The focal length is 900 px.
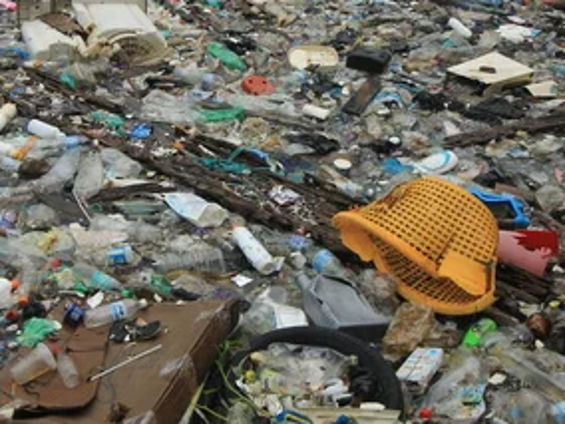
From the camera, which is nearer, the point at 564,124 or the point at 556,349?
the point at 556,349

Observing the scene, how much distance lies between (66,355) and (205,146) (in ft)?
5.68

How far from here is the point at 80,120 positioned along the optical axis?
4638 millimetres

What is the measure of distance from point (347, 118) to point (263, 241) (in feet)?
4.24

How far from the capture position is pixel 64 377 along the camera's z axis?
112 inches

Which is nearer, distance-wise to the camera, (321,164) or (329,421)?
(329,421)

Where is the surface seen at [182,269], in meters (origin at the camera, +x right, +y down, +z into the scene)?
(-0.40, 0.23, 3.64)

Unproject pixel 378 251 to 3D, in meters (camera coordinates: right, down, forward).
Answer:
(0.38, 0.15, 3.62)

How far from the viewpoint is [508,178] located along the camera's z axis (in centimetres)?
445

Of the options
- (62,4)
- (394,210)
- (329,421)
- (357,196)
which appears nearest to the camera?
(329,421)

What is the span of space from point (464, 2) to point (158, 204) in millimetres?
3251

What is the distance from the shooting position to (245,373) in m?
3.06

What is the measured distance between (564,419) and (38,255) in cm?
202

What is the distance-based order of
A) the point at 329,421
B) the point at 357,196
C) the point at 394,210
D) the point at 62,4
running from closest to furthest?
the point at 329,421, the point at 394,210, the point at 357,196, the point at 62,4

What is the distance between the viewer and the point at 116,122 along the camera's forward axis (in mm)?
4606

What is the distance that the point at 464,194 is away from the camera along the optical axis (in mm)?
3530

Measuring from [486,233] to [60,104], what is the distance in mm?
2436

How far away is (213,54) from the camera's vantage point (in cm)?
537

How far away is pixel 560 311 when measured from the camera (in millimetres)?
3548

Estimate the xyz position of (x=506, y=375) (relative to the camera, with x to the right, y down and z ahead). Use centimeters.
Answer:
(77, 56, 320)

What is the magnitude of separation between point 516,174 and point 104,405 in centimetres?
254

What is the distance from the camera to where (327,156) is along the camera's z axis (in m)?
4.54

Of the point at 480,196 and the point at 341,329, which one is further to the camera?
the point at 480,196
